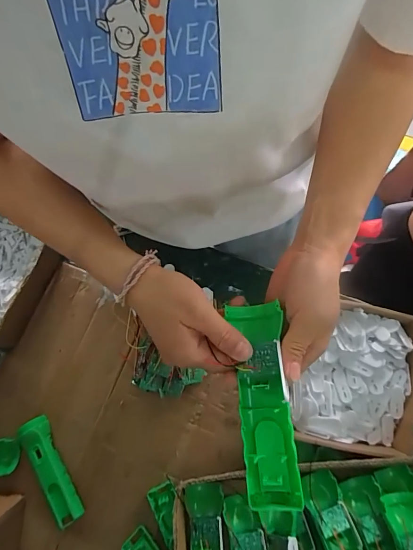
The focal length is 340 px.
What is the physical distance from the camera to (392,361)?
0.52 meters

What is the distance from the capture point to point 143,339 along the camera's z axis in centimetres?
55.5

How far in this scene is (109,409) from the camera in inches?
22.01

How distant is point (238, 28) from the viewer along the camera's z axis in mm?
166

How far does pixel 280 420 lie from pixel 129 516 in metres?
0.40

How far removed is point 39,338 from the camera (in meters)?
0.58

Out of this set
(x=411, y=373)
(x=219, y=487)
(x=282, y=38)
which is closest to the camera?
(x=282, y=38)

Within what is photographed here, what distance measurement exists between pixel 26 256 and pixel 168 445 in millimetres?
401

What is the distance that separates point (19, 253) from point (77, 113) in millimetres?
479

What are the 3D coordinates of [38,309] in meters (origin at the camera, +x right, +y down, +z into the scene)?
(-0.291, 0.060, 0.586)

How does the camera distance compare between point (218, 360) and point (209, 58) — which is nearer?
point (209, 58)

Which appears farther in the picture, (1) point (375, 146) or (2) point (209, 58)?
(1) point (375, 146)

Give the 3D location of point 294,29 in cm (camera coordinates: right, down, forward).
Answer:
(4.2, -11.8, 16.2)

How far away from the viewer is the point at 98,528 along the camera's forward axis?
514 mm

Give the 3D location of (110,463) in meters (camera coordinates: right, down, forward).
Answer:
(-0.154, 0.303, 0.541)

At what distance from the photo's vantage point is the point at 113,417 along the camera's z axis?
1.826ft

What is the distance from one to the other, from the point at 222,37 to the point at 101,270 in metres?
0.20

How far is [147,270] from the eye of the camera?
0.28 m

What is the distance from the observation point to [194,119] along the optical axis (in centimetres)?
20.0

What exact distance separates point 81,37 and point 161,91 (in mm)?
47

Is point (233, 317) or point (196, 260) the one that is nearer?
point (233, 317)

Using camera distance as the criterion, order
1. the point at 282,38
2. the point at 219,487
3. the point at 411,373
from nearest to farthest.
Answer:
1. the point at 282,38
2. the point at 219,487
3. the point at 411,373

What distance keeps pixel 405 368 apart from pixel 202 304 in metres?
0.41
